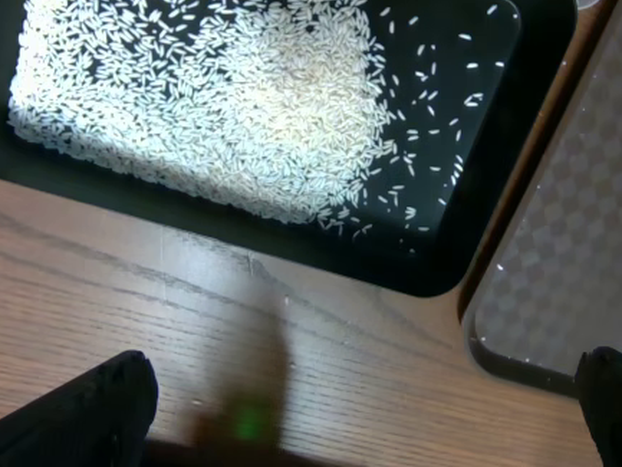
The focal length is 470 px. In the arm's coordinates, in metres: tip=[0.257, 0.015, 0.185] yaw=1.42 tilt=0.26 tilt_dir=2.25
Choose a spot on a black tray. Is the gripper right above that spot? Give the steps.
Black tray: at (522, 36)
Going straight down, the gripper lands at: (305, 181)
Gap right in the picture ≈ 0.127 m
Gap up in the picture ≈ 0.085 m
Picture right, in the arm's axes = (cos(yaw), sin(yaw)) = (cos(1.42), sin(1.42)) = (0.150, 0.989)
Picture up, in the arm's axes = (-sin(yaw), cos(yaw)) = (-0.989, 0.150)
Move = gap right × picture right + gap up × picture up = 0.127 × (0.150, 0.989) + 0.085 × (-0.989, 0.150) = (-0.065, 0.138) m
Target = tip + move = (0.257, 0.015) + (-0.065, 0.138) = (0.192, 0.153) m
Length of the move = √((-0.065)² + 0.138²) = 0.153 m
Lined up (within 0.02 m)? 0.153 ≥ 0.02, so no
